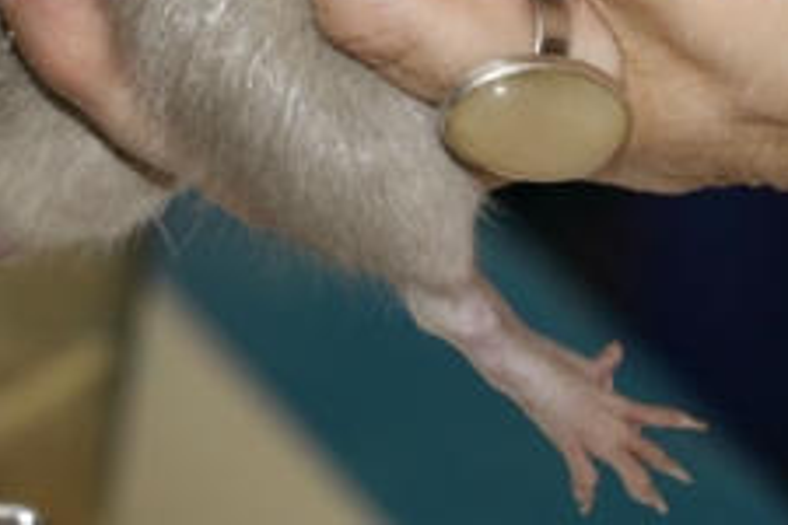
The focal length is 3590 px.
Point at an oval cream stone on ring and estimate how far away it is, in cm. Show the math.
Position in the image: (537, 120)
Edges: (443, 120), (628, 117)
Apparent span = √((628 − 443)² + (120 − 117)²) = 185 px
Actual span ≈ 2.2 cm
Depth = focal length × actual span ÷ apparent span = 3590 × 2.2 ÷ 185 = 42.7 cm
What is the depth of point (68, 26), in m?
0.440
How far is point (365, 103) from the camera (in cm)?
44.8
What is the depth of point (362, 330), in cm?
60.9
